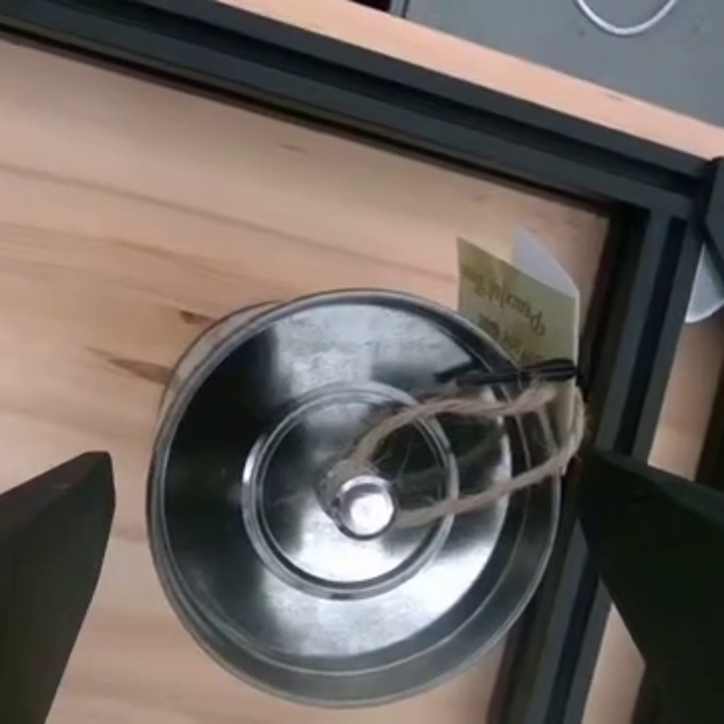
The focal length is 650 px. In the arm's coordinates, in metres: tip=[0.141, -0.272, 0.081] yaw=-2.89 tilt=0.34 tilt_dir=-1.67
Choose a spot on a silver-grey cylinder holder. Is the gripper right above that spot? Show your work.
Silver-grey cylinder holder: at (356, 493)
Going straight down, the gripper lands at: (342, 468)
Error right in the image ~ 0.002 m
Error up in the image ~ -0.004 m
Image right, in the arm's axes = (cos(yaw), sin(yaw)) = (cos(-2.89), sin(-2.89)) = (-0.969, -0.249)
Image up, in the arm's axes = (-sin(yaw), cos(yaw)) = (0.249, -0.969)
Move = error right * image right + error up * image up = 0.002 * (-0.969, -0.249) + (-0.004) * (0.249, -0.969) = (-0.003, 0.003) m
New position = tip + move = (0.141, -0.272) + (-0.003, 0.003) = (0.138, -0.269) m
Length of the move = sqrt((-0.003)**2 + 0.003**2) = 0.004 m
Lined up (within 0.02 m)? 0.004 < 0.02, so yes
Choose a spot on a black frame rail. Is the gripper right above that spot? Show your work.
Black frame rail: at (646, 302)
Going straight down, the gripper lands at: (342, 468)
Error right in the image ~ 0.110 m
Error up in the image ~ 0.035 m
Image right, in the arm's axes = (cos(yaw), sin(yaw)) = (cos(-2.89), sin(-2.89)) = (-0.969, -0.249)
Image up, in the arm's axes = (-sin(yaw), cos(yaw)) = (0.249, -0.969)
Move = error right * image right + error up * image up = 0.110 * (-0.969, -0.249) + 0.035 * (0.249, -0.969) = (-0.098, -0.061) m
New position = tip + move = (0.141, -0.272) + (-0.098, -0.061) = (0.043, -0.333) m
Length of the move = sqrt((-0.098)**2 + (-0.061)**2) = 0.115 m
Lined up (within 0.02 m)? 0.115 >= 0.02, so no
